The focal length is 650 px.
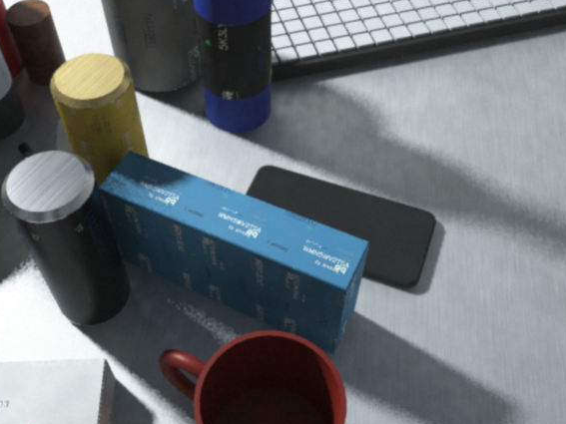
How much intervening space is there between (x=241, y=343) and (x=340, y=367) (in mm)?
104

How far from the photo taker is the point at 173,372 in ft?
1.307

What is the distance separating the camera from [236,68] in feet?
1.695

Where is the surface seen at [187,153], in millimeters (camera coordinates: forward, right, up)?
(560, -83, 51)

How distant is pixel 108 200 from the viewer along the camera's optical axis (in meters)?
0.429

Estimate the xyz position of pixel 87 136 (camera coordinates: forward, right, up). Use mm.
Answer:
(429, -130, 51)

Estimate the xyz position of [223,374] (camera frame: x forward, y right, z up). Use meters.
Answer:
(0.385, -0.036, -0.096)

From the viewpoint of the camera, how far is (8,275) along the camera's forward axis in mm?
484

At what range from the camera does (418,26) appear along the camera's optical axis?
641 mm

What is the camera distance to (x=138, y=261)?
18.99 inches

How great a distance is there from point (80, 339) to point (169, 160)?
17.4 cm

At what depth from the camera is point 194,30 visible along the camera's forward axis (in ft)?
1.862

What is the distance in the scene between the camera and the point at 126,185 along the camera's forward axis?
1.394ft

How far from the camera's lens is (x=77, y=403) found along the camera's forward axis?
39.4 centimetres
